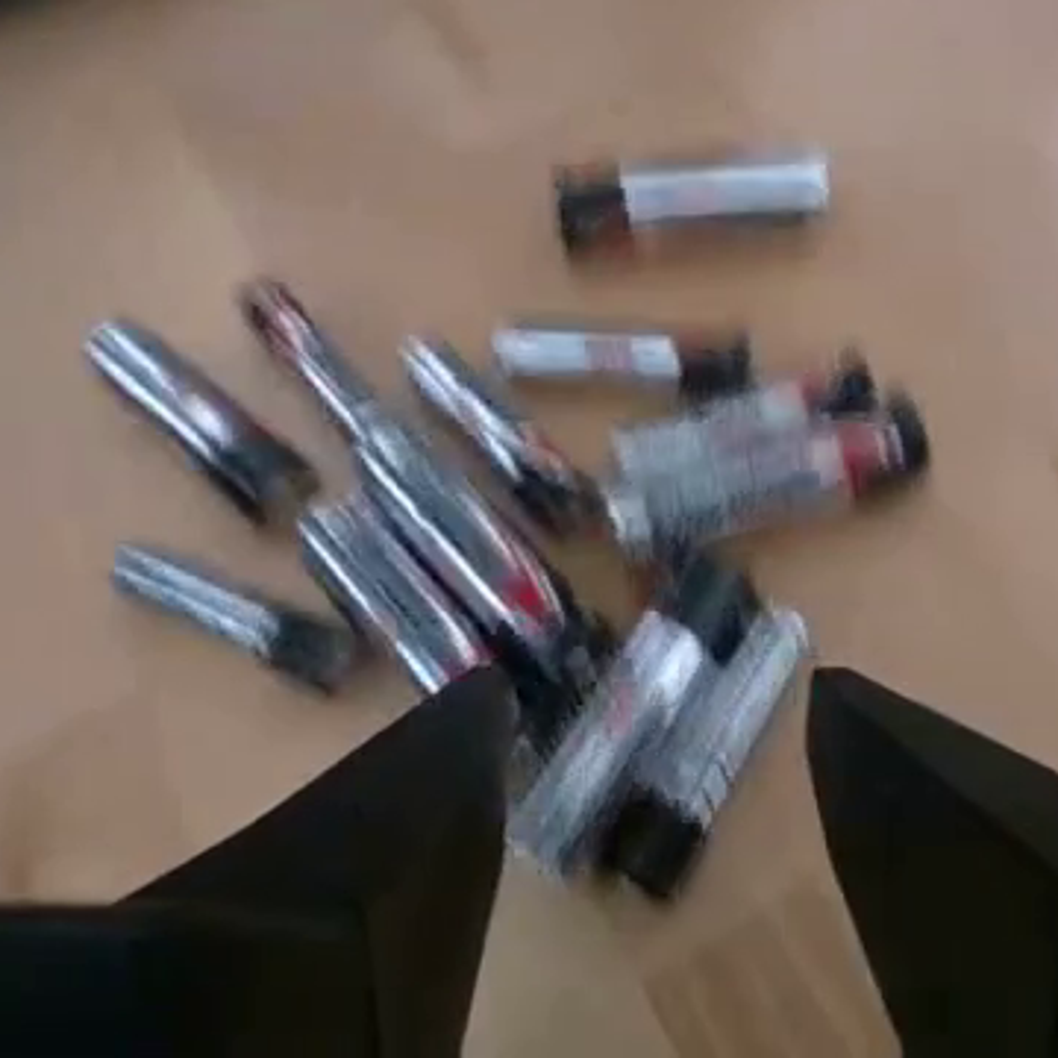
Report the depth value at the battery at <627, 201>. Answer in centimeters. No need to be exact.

18cm

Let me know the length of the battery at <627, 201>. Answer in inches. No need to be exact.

2in

